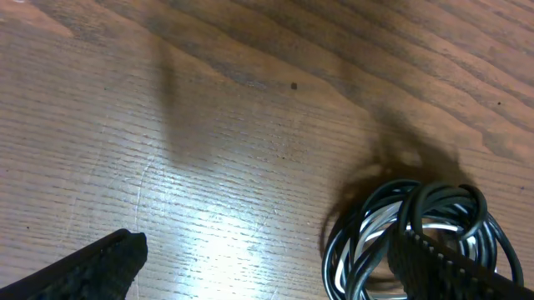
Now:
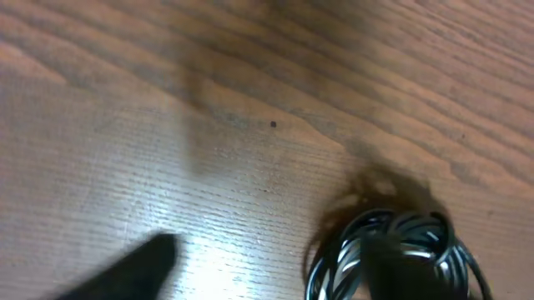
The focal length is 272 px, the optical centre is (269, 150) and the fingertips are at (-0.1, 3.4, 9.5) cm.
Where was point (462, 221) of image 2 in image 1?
[490, 196]
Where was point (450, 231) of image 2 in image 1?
[482, 204]
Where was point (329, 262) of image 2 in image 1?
[350, 233]
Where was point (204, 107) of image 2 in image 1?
[220, 66]
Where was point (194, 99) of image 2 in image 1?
[210, 57]
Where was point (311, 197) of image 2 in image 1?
[332, 166]
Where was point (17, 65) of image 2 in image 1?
[21, 13]
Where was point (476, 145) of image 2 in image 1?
[512, 114]
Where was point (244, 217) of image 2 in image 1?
[260, 185]
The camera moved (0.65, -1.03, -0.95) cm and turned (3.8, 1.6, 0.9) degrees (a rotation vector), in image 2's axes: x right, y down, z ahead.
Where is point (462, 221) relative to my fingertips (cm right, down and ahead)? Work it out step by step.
Same point in image 1: (490, 196)
Lens distortion: small
Without the rotation = (490, 196) rotated by (-3.8, -1.6, -0.9) degrees = (481, 210)
Disparity in x = 481 - 462 = 19 px
Pixels from centre = 481 - 269 = 212 px
Depth = (focal length * move right - pixels from centre * move ahead) / disparity = (272 * 0.65 - 212 * (-0.95)) / 19 = (176.8 - (-201.4)) / 19 = 378.2 / 19 = 19.9 cm
Right of the camera ≈ 14.3 cm
Down from the camera ≈ 5.3 cm
Offset = (right, down, depth) - fingertips = (14.3, 5.3, 19.9) - (-0.1, 3.4, 9.5) = (14.4, 1.9, 10.4) cm
Between the fingers? no
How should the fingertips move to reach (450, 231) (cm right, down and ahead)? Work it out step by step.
Same point in image 1: (482, 204)
Lens distortion: small
Without the rotation = (482, 204) rotated by (-3.8, -1.6, -0.9) degrees = (474, 218)
Disparity in x = 474 - 450 = 24 px
Pixels from centre = 474 - 269 = 205 px
Depth = (focal length * move right - pixels from centre * move ahead) / disparity = (272 * 0.65 - 205 * (-0.95)) / 24 = (176.8 - (-194.75)) / 24 = 371.55 / 24 = 15.5 cm
Right of the camera ≈ 10.5 cm
Down from the camera ≈ 4.7 cm
Offset = (right, down, depth) - fingertips = (10.5, 4.7, 15.5) - (-0.1, 3.4, 9.5) = (10.6, 1.3, 6.0) cm
Between the fingers? no
